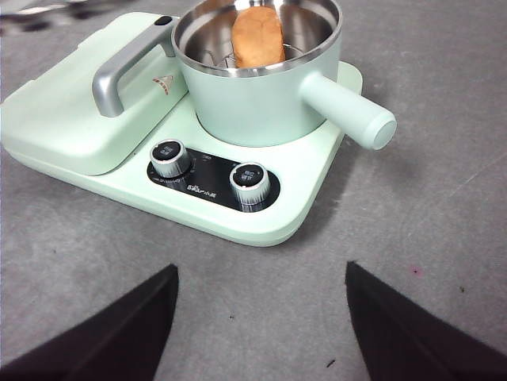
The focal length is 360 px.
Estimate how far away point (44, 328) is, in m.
0.317
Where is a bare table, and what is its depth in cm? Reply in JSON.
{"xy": [444, 239], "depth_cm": 32.6}
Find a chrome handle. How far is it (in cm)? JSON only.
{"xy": [119, 62], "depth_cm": 34.4}
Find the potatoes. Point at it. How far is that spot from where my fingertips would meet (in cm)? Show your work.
Where the fingertips would meet: at (262, 275), depth ≈ 12.3 cm
Potatoes: at (257, 36), depth ≈ 32.8 cm
Ahead = object depth - fingertip depth = 32.8 - 12.3 = 20.5 cm
Right of the fingertips ≈ -0.3 cm
Down from the fingertips ≈ -17.0 cm
Distance = √(ahead² + right² + down²) = √(20.5² + (-0.3)² + (-17.0)²) = 26.6 cm
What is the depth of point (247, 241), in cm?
30.2
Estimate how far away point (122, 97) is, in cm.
36.3
